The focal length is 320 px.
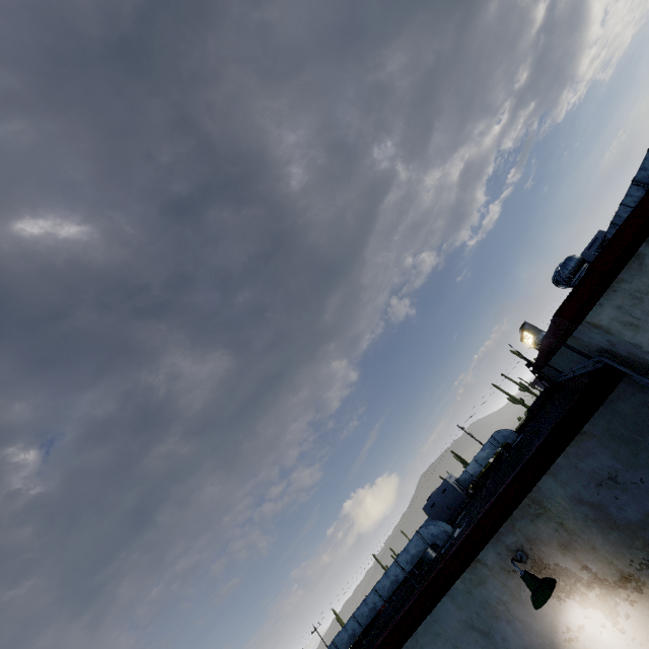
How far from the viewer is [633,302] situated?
339cm

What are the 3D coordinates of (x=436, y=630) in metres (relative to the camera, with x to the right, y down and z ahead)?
(1.76, 4.81, 5.10)

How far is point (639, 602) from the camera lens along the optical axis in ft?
13.3

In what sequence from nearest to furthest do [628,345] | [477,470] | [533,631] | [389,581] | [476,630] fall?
[628,345]
[533,631]
[476,630]
[389,581]
[477,470]

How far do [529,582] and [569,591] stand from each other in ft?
2.52

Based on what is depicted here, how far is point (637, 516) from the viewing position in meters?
4.20

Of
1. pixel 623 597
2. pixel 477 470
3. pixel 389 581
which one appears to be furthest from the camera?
pixel 477 470

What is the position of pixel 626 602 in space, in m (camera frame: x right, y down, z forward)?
(3.83, 3.53, 4.12)

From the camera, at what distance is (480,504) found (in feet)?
26.4

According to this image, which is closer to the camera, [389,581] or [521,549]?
[521,549]

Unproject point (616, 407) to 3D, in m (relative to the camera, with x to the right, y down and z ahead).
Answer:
(4.04, 1.15, 4.50)

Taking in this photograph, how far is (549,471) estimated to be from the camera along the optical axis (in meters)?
4.75

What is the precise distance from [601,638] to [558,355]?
4.27 meters

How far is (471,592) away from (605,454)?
9.41ft

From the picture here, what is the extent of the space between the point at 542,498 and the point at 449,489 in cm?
726

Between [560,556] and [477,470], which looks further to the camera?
[477,470]

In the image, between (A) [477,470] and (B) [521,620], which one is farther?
(A) [477,470]

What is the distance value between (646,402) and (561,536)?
7.18ft

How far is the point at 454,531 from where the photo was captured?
808cm

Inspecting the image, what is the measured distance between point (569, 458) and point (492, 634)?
2810mm

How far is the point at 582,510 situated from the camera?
4480 mm

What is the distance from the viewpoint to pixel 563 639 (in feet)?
14.3

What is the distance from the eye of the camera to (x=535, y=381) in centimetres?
1747
